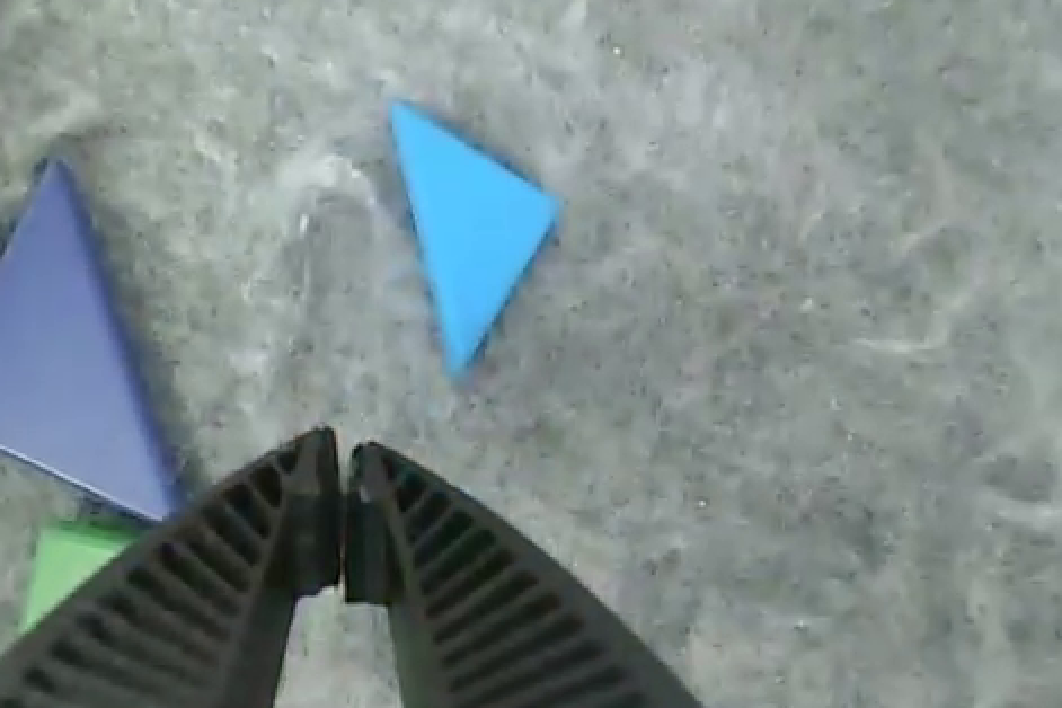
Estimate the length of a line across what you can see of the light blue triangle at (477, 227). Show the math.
Actual span ≈ 2.5 cm
Edge pixels: (420, 241), (558, 209)
Span in the image = √((558 - 420)² + (241 - 209)²) = 142 px
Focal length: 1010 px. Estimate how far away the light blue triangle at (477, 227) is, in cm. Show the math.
Distance from the camera = focal length × actual span / span in the image = 1010 × 2.5 / 142 = 17.8 cm
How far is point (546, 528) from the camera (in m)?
0.180
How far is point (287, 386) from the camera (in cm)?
17.9
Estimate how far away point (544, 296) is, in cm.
18.2
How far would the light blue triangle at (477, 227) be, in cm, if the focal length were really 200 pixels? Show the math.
Distance from the camera = focal length × actual span / span in the image = 200 × 2.5 / 142 = 3.5 cm
